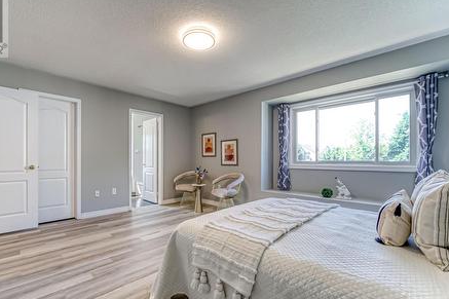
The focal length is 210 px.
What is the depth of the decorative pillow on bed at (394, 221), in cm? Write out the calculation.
Endpoints: (400, 189), (398, 246)
True size ≈ 32.8 cm
Apparent size = sqrt((400 - 398)^2 + (246 - 189)^2) = 57 px
Depth = focal length * true size / apparent size = 210 * 32.8 / 57 = 120.8 cm
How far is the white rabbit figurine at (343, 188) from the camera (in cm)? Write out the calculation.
Endpoints: (338, 177), (339, 199)
True size ≈ 35.7 cm
Apparent size = sqrt((339 - 338)^2 + (199 - 177)^2) = 22 px
Depth = focal length * true size / apparent size = 210 * 35.7 / 22 = 340.8 cm
